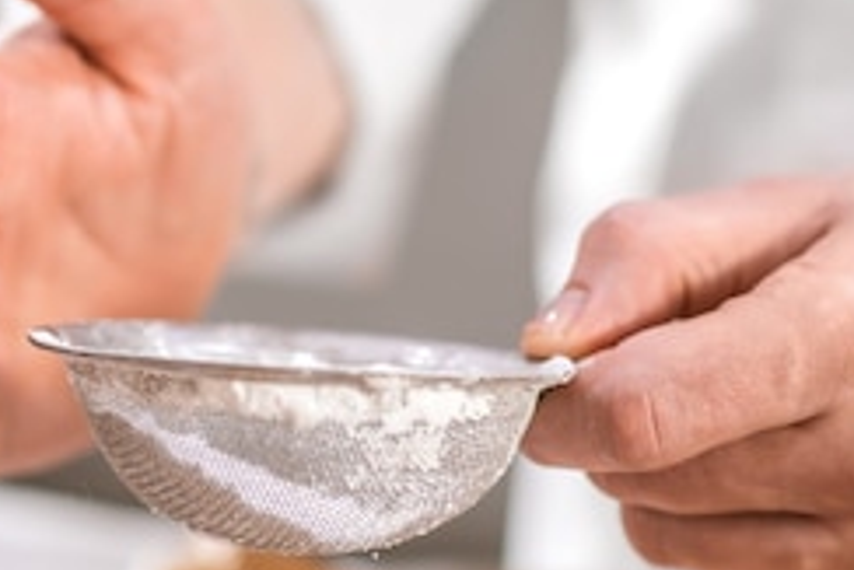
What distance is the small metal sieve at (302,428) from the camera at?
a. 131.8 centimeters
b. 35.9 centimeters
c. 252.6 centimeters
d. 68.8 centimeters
d
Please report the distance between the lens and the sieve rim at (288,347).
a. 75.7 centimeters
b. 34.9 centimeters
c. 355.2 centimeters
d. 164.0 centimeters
a
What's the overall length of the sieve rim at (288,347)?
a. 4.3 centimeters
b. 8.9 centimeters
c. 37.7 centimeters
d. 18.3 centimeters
b
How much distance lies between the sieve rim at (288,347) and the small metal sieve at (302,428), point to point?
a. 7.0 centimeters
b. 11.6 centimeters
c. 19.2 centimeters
a
